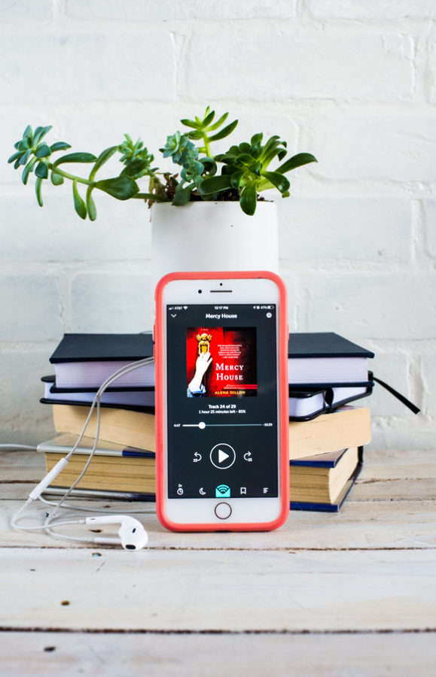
Along the camera's viewing axis, the white ceramic planter at [213, 238] is 64.4 centimeters out.
Along the camera's viewing axis, the blue book at [324, 479] is 61.7 centimeters out.
Along the camera's viewing axis, the tan book at [143, 427] is 63.9 centimeters out.
Along the camera's viewing axis, the black hardcover book at [102, 359] is 63.9 centimeters out.
